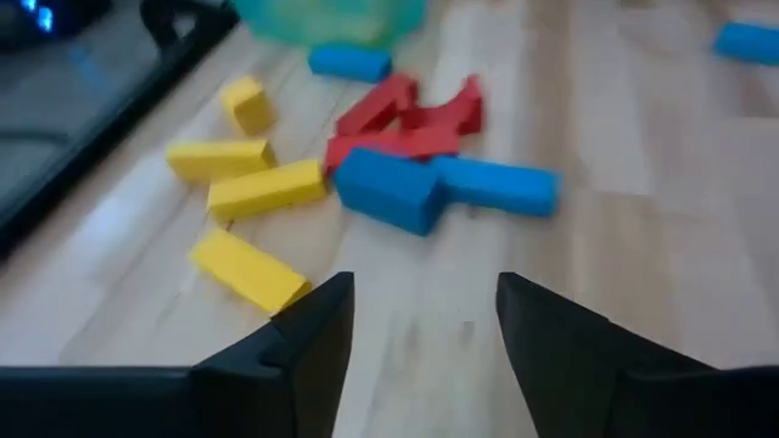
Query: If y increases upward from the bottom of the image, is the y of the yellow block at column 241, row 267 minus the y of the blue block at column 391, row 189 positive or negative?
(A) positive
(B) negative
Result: (B)
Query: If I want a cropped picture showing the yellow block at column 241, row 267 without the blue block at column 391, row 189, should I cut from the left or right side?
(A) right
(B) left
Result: (A)
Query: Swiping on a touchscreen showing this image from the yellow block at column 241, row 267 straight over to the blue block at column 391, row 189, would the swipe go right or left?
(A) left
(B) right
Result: (B)
